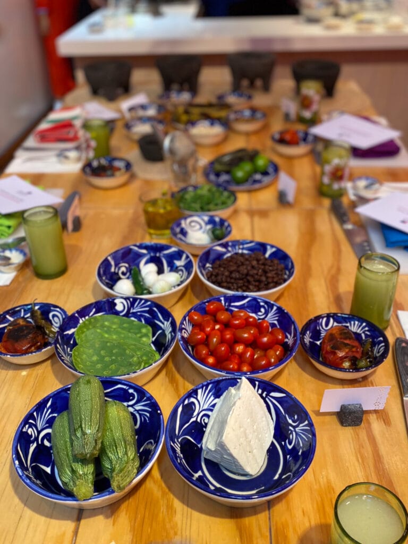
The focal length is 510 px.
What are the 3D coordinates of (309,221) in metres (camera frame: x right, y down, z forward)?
(0.39, -0.19, 1.86)

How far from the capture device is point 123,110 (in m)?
2.85

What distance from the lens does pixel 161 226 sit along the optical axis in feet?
5.73

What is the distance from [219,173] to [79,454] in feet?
4.99

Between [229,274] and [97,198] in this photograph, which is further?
[97,198]

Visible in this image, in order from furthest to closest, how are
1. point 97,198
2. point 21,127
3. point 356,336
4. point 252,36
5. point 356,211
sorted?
point 21,127, point 252,36, point 97,198, point 356,211, point 356,336

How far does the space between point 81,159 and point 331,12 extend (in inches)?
111

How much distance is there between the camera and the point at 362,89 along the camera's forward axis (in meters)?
3.76

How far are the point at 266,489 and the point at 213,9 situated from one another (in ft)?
16.8

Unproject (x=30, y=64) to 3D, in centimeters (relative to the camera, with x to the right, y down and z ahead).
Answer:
(-178, -213, 520)

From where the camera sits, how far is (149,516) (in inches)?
35.8

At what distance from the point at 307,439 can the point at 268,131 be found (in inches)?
80.4

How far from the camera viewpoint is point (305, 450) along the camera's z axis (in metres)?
0.95

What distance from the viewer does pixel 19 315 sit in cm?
134

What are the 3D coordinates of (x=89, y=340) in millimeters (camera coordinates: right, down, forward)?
(-267, 160, 1181)

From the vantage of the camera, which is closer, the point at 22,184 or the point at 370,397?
the point at 370,397

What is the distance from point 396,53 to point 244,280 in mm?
3061

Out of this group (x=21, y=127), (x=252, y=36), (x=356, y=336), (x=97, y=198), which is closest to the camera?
(x=356, y=336)

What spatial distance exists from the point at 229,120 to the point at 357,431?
202 cm

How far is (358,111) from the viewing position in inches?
113

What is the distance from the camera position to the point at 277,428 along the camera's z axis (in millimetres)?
1023

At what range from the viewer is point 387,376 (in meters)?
1.20

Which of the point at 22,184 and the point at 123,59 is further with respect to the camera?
the point at 123,59
